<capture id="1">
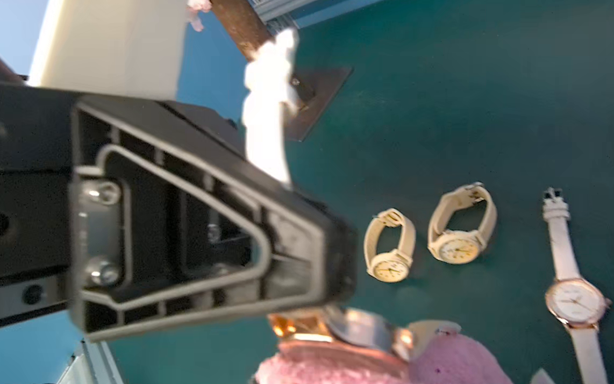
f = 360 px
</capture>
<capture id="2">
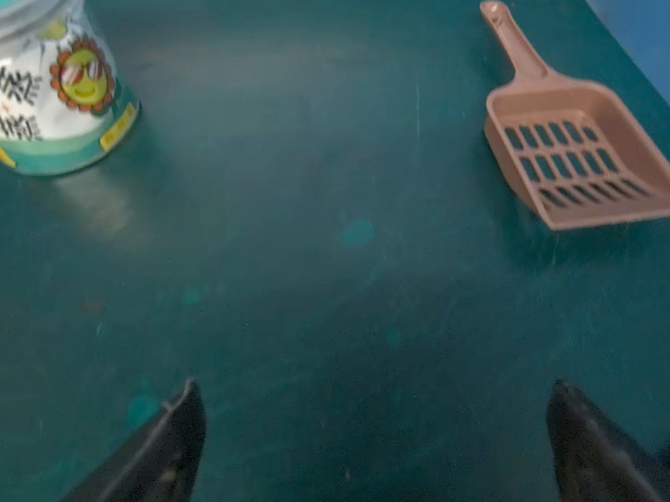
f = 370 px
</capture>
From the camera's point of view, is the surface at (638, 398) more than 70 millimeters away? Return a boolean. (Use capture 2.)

True

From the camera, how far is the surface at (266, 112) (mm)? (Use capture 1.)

It's about 85 millimeters away.

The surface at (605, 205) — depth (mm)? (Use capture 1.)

About 295 millimeters from the camera.

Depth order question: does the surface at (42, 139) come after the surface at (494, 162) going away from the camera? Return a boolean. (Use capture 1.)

False

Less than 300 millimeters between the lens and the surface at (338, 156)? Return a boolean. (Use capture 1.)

False

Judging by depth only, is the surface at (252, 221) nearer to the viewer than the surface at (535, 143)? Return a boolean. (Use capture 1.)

True

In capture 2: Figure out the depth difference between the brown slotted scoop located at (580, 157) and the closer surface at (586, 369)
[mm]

About 41 millimeters.

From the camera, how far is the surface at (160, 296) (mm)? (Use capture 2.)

About 199 millimeters from the camera.

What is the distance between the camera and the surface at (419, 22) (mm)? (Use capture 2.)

I'd say 311 millimeters.

